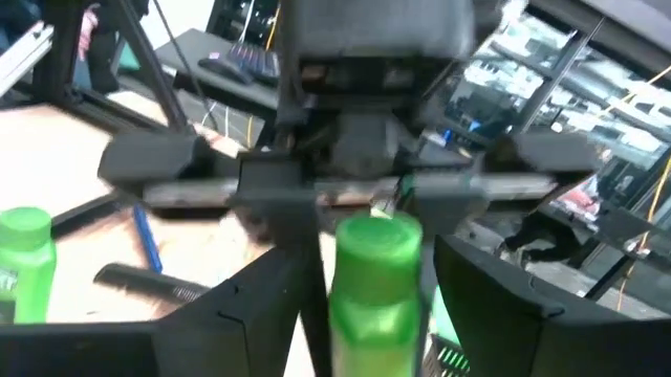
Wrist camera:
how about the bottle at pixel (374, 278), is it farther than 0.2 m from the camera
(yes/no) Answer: No.
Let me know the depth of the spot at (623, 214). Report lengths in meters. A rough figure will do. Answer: Roughly 2.5 m.
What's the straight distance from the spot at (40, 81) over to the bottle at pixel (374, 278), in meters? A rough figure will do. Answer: Roughly 0.6 m.
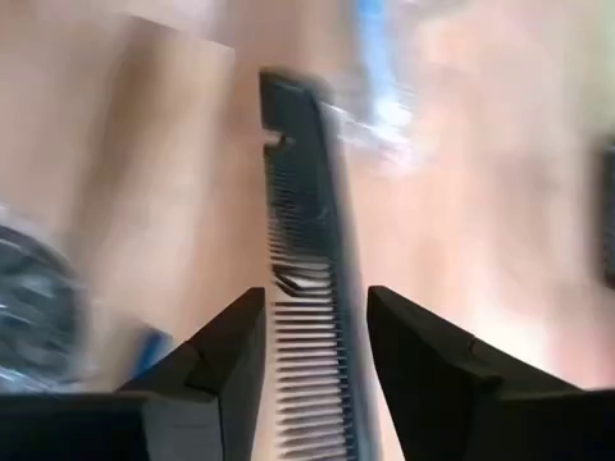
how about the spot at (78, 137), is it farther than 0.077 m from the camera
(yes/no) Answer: Yes.
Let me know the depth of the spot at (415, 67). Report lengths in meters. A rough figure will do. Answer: Roughly 0.2 m.
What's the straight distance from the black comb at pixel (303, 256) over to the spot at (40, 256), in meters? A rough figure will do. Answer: Roughly 0.1 m.
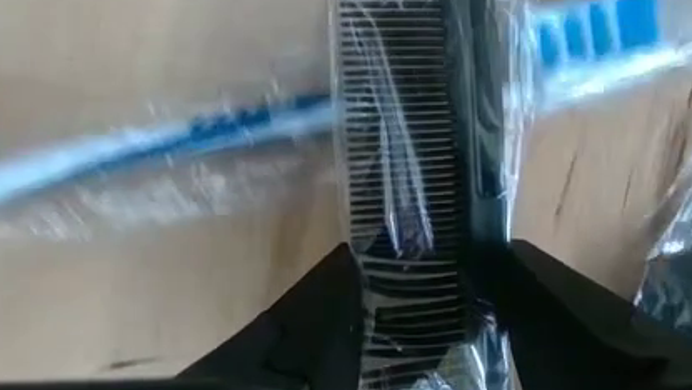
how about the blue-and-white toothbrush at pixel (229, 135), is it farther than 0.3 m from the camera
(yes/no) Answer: No.
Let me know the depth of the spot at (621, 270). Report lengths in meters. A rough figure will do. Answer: Roughly 0.1 m.
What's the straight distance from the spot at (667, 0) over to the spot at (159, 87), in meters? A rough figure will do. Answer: Roughly 0.1 m.
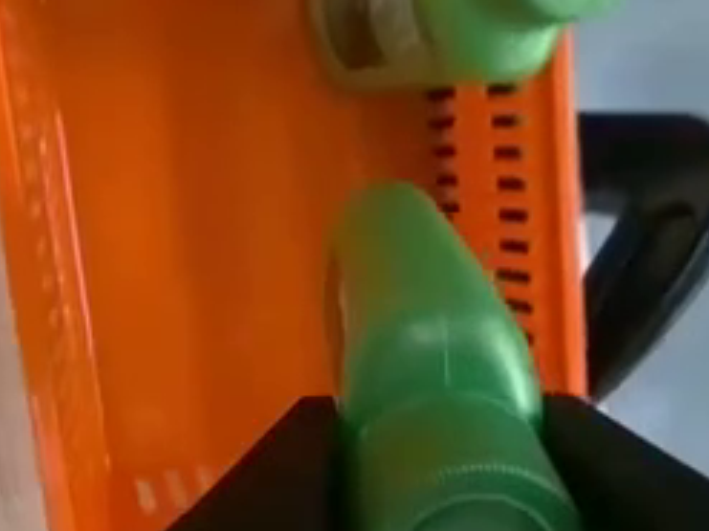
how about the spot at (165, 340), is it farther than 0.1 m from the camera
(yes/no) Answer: Yes.
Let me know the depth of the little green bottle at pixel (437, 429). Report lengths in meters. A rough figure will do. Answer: Roughly 0.1 m.
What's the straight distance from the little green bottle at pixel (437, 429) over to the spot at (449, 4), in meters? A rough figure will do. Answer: Roughly 0.1 m.
